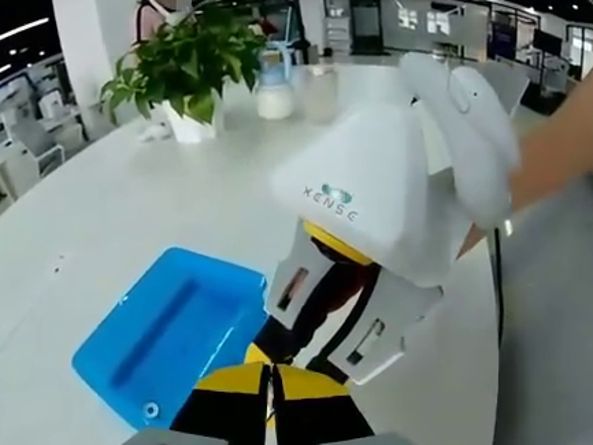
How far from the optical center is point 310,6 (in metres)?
4.42

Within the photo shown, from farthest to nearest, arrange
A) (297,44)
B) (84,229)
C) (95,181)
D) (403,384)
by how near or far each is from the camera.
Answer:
1. (297,44)
2. (95,181)
3. (84,229)
4. (403,384)

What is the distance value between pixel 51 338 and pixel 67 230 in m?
0.27

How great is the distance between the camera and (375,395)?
0.684 feet

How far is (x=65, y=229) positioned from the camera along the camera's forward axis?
1.450 ft

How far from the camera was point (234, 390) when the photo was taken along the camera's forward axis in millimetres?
80

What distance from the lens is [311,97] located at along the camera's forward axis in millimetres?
638

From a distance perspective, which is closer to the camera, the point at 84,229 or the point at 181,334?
the point at 181,334

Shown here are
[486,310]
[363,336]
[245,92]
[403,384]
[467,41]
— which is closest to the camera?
[363,336]

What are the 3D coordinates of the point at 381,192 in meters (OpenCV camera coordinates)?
(0.024, -0.008, 0.079)

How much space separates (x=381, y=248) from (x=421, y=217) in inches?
0.59

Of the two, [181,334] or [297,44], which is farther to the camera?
[297,44]

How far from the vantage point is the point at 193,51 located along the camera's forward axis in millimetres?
470

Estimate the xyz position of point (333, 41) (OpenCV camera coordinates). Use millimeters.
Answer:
(789, -3495, 4784)

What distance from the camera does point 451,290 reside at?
0.919ft

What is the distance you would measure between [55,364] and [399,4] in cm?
624.1

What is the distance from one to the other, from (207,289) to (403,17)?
6020mm

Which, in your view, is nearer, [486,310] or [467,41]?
[486,310]

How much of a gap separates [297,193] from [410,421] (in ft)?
0.72

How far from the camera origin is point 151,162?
2.043 ft

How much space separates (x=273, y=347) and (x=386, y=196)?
123 mm

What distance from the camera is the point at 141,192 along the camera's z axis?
51.2 centimetres

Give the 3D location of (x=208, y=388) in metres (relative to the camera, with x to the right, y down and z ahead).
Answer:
(-0.027, 0.053, 0.078)
